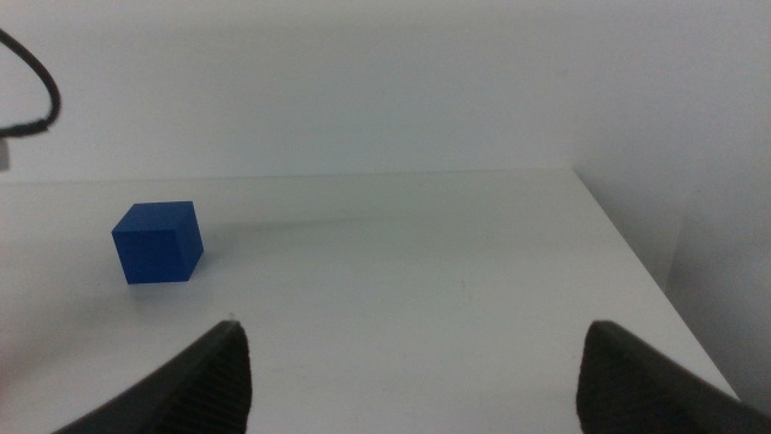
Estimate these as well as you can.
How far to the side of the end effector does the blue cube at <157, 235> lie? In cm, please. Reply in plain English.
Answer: With respect to the gripper tips, the lateral displacement of the blue cube at <157, 235> is 18.7 centimeters to the left.
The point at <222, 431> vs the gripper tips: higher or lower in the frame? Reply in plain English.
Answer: In the frame, the point at <222, 431> appears lower than the gripper tips.
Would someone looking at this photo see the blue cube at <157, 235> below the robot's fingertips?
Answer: No.
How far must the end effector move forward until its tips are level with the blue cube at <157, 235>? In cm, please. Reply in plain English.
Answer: Ignoring sideways offset, the blue cube at <157, 235> is ahead of the fingertips along the gripper's pointing direction by 29.9 centimeters.
